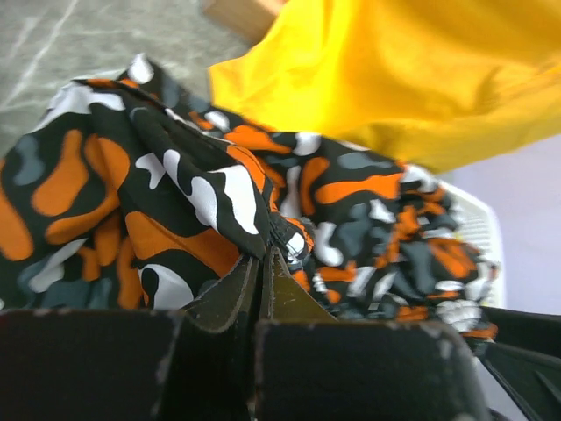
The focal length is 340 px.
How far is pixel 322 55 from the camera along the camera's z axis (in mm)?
350

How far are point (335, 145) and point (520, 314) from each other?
22.2 centimetres

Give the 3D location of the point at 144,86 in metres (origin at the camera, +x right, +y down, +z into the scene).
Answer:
(-0.098, -0.091, 0.247)

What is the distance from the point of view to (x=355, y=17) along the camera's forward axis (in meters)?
0.343

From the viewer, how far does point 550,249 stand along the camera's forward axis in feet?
2.086

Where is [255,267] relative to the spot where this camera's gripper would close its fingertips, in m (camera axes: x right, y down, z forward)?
(-0.002, 0.000, -0.035)

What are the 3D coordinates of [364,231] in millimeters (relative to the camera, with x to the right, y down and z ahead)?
(60, 14, 244)

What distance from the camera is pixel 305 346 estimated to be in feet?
0.104

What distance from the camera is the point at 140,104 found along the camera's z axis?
0.154 meters

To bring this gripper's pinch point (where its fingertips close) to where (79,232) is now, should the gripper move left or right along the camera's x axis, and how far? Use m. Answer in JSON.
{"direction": "left", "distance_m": 0.089}

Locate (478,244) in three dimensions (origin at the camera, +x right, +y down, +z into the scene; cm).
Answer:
(37.2, 5.9, 63.8)

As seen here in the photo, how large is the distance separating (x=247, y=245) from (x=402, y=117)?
0.220 metres

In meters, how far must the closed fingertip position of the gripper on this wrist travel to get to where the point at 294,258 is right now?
0.014

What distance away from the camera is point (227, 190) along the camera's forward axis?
0.428ft

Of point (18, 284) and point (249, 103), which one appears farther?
point (249, 103)

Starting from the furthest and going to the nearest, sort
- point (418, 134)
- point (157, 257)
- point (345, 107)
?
point (345, 107)
point (418, 134)
point (157, 257)

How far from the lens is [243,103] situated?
12.14 inches

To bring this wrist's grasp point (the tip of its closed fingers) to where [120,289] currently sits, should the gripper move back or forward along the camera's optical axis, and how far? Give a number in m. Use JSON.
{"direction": "forward", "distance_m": 0.028}

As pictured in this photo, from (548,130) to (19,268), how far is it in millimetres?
296

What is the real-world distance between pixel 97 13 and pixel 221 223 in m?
0.227

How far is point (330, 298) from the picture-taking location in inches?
9.84

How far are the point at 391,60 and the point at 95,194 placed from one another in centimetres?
26.3

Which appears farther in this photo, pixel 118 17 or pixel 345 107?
pixel 345 107

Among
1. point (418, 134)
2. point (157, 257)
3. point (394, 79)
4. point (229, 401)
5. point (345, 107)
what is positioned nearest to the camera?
point (229, 401)

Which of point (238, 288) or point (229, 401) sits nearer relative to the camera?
point (229, 401)

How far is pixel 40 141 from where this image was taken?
0.155 metres

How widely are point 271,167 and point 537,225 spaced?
642mm
